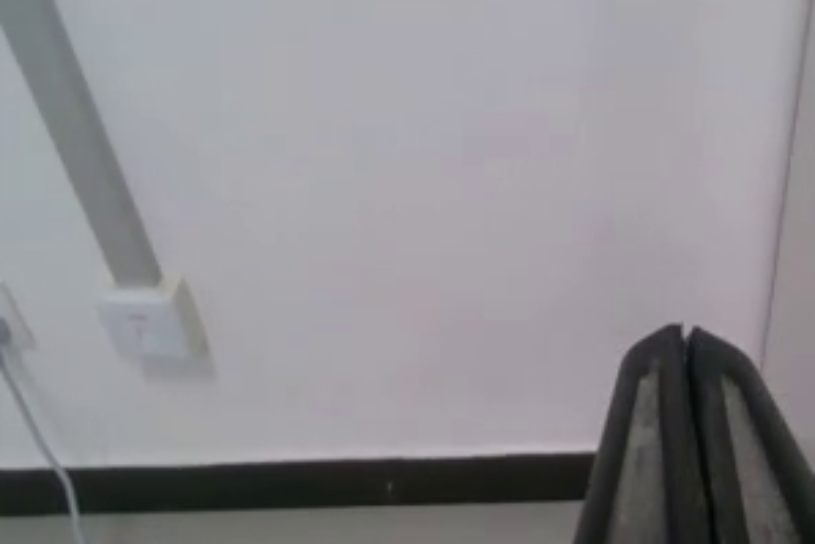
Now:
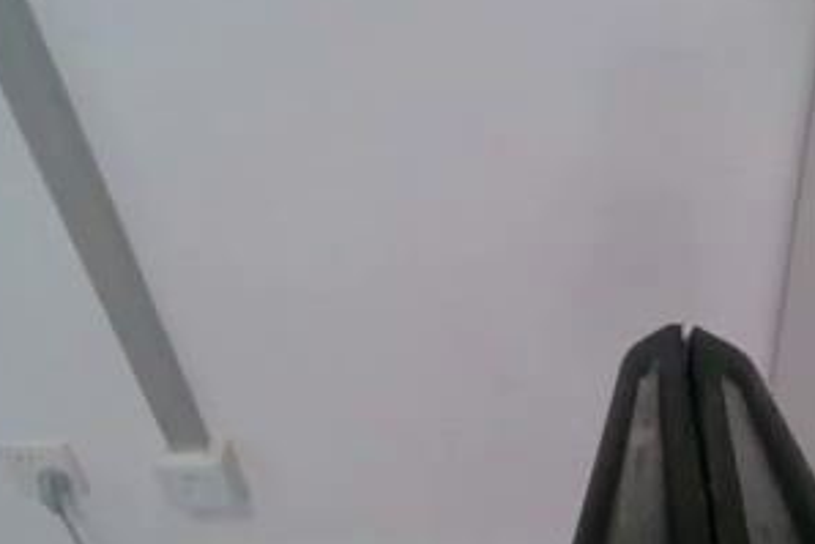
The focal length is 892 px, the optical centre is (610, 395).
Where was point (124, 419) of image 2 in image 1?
[66, 249]
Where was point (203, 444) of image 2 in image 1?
[154, 280]
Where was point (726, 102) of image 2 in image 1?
out of view
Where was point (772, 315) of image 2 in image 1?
[777, 123]
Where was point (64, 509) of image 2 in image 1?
[4, 362]
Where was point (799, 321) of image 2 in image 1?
[808, 105]
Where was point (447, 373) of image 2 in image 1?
[420, 193]
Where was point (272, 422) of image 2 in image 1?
[229, 255]
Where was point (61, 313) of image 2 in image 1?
out of view
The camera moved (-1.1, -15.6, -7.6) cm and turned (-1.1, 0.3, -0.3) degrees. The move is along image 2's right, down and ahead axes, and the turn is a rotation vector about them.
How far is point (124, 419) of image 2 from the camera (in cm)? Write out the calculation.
In image 1: (66, 249)
Lens distortion: small
With the camera's turn undone = (66, 249) rotated by (1.1, -0.3, 0.3) degrees = (59, 228)
Disparity in y = 228 - 419 = -191 px
Pixels from centre = 228 - 395 = -167 px
Depth = (focal length * move down - pixels from centre * move ahead) / disparity = (892 * (-15.6) - (-167) * (-7.6)) / (-191) = (-13915.2 - 1269.2) / (-191) = -15184.4 / (-191) = 79.5 cm
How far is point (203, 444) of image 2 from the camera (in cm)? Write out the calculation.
In image 1: (154, 280)
Lens distortion: small
With the camera's turn undone = (154, 280) rotated by (1.1, -0.3, 0.3) degrees = (148, 260)
Disparity in y = 260 - 444 = -184 px
Pixels from centre = 260 - 395 = -135 px
Depth = (focal length * move down - pixels from centre * move ahead) / disparity = (892 * (-15.6) - (-135) * (-7.6)) / (-184) = (-13915.2 - 1026) / (-184) = -14941.2 / (-184) = 81.2 cm
